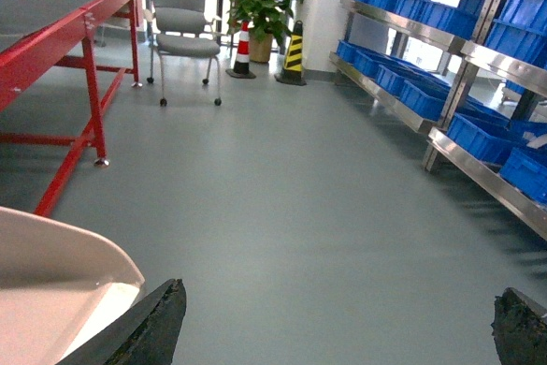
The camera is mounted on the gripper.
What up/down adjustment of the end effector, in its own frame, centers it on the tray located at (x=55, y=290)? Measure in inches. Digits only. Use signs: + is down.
3.7
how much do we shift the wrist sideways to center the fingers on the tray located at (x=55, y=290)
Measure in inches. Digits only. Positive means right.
-6.6
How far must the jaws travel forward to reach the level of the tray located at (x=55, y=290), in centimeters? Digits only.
9.6
